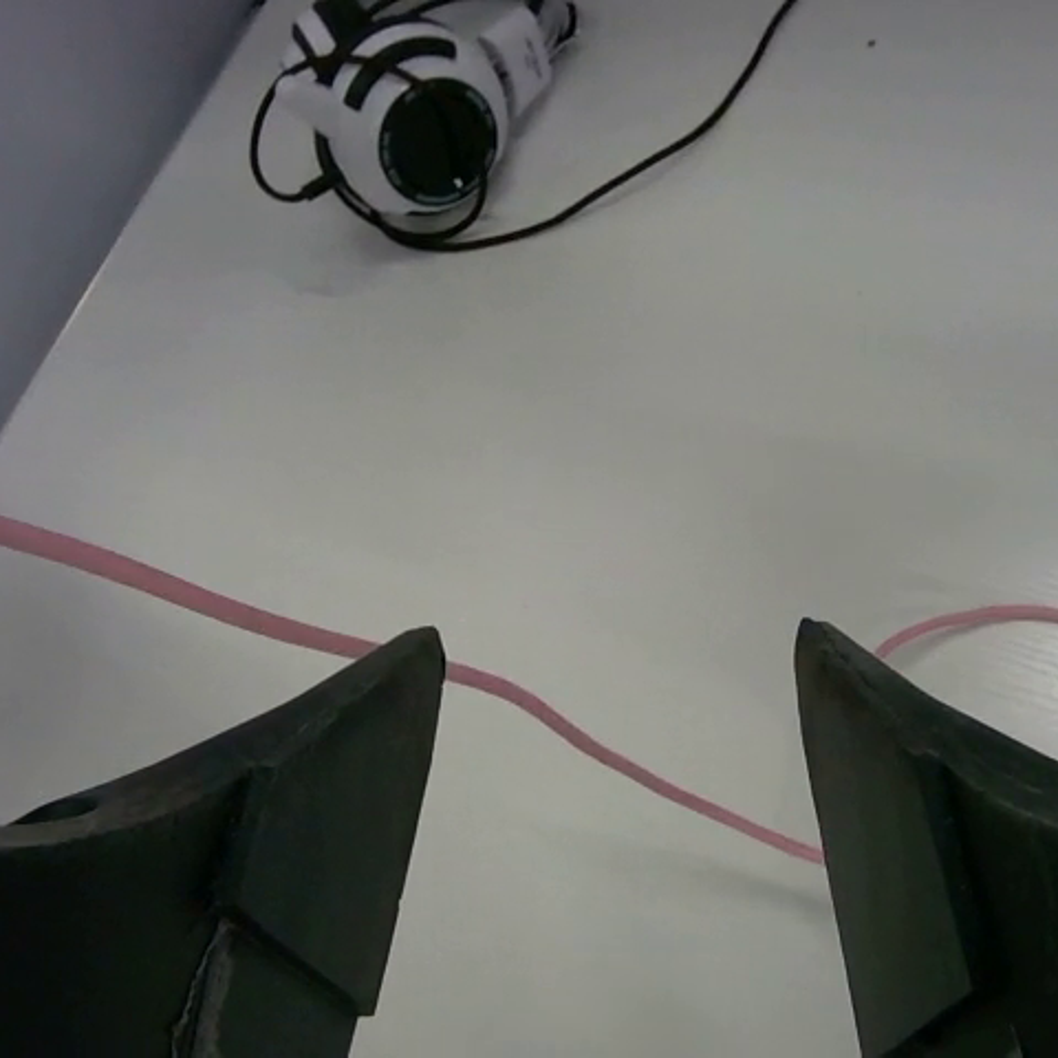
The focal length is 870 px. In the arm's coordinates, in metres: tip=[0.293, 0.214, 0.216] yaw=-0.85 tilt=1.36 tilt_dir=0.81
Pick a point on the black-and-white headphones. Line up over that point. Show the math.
Black-and-white headphones: at (435, 124)
Spot straight below the gripper: (841, 816)
Offset right in the picture ≈ -0.152 m
Offset up in the picture ≈ 0.337 m
Picture right, in the arm's axes = (cos(yaw), sin(yaw)) = (cos(-0.85), sin(-0.85)) = (0.660, -0.751)
Picture up, in the arm's axes = (-sin(yaw), cos(yaw)) = (0.751, 0.660)
Move = offset right × picture right + offset up × picture up = -0.152 × (0.660, -0.751) + 0.337 × (0.751, 0.660) = (0.153, 0.337) m
New position = tip + move = (0.293, 0.214) + (0.153, 0.337) = (0.446, 0.551) m
Length of the move = √(0.153² + 0.337²) = 0.370 m
Lined up to begin with (within 0.02 m)? 0.370 ≥ 0.02, so no
